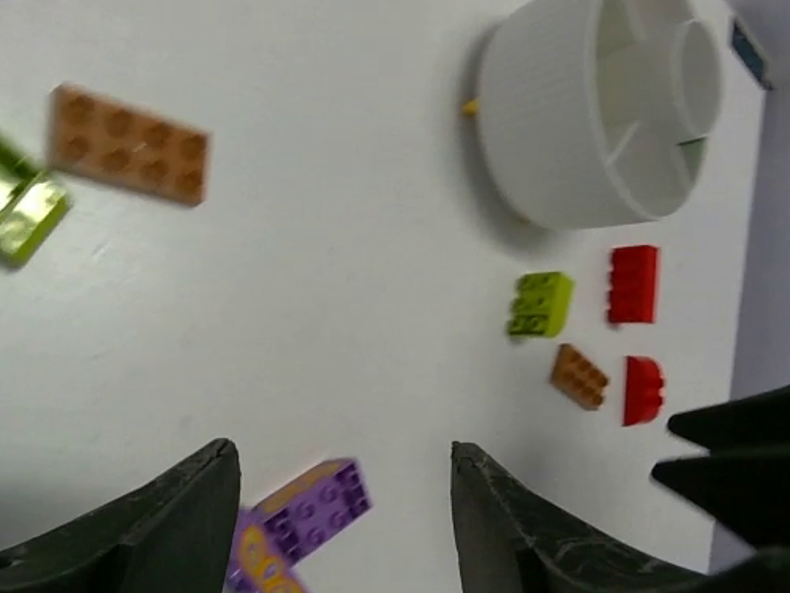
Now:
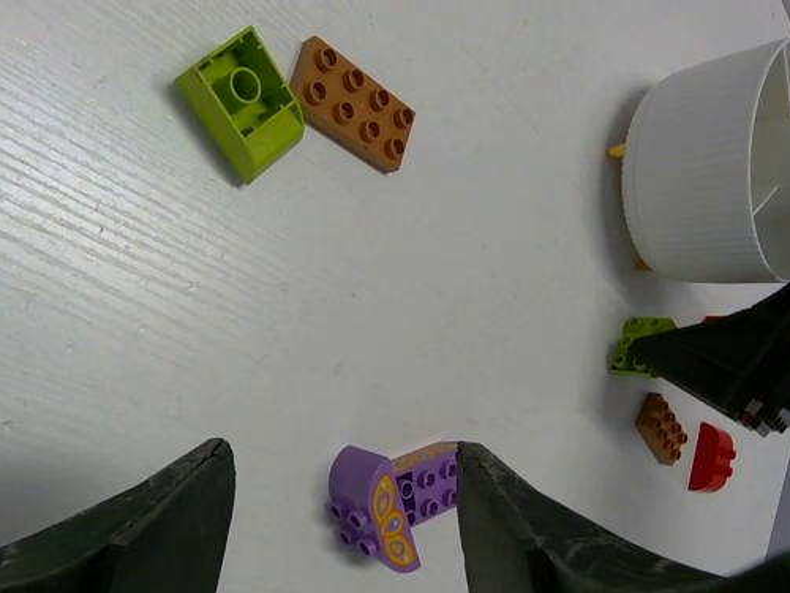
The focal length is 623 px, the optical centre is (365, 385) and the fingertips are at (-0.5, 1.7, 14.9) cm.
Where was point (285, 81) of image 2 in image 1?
[30, 149]
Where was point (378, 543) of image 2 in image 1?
[259, 591]
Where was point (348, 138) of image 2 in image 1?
[132, 185]
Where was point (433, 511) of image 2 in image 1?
[321, 539]
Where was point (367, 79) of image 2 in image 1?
[136, 118]
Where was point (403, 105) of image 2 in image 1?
[190, 132]
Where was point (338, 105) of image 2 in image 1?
[109, 154]
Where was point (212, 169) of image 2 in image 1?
out of view
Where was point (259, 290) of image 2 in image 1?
[72, 368]
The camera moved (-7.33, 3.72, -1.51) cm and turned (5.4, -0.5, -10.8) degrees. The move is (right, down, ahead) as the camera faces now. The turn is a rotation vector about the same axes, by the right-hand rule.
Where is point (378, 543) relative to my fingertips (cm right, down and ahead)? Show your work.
In image 1: (259, 591)
Lens distortion: small
Corrected for the turn = (259, 591) rotated by (-5.4, 0.5, 10.8) degrees = (217, 633)
Parallax in x = 217 - 378 = -161 px
Pixels from centre = 217 - 365 = -148 px
Depth = (focal length * move right - pixels from centre * move ahead) / parallax = (623 * (-7.33) - (-148) * (-1.51)) / (-161) = (-4566.59 - 223.48) / (-161) = -4790.07 / (-161) = 29.8 cm
Right of the camera = (x - centre x) * depth / focal length = (378 - 365) * 29.8 / 623 = 0.6 cm
Down from the camera = (y - centre y) * depth / focal length = (543 - 385) * 29.8 / 623 = 7.6 cm
Offset = (right, down, depth) - fingertips = (0.6, 7.6, 29.8) - (-0.5, 1.7, 14.9) = (1.1, 5.9, 14.9) cm
Would closing now pinch that exact spot? no
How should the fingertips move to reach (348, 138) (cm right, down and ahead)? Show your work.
In image 1: (132, 185)
Lens distortion: small
Corrected for the turn = (132, 185) rotated by (-5.4, 0.5, 10.8) degrees = (179, 210)
Parallax in x = 179 - 348 = -169 px
Pixels from centre = 179 - 365 = -186 px
Depth = (focal length * move right - pixels from centre * move ahead) / parallax = (623 * (-7.33) - (-186) * (-1.51)) / (-169) = (-4566.59 - 280.86) / (-169) = -4847.45 / (-169) = 28.7 cm
Right of the camera = (x - centre x) * depth / focal length = (348 - 365) * 28.7 / 623 = -0.8 cm
Down from the camera = (y - centre y) * depth / focal length = (138 - 385) * 28.7 / 623 = -11.4 cm
Offset = (right, down, depth) - fingertips = (-0.8, -11.4, 28.7) - (-0.5, 1.7, 14.9) = (-0.3, -13.1, 13.8) cm
Would closing now pinch that exact spot? no
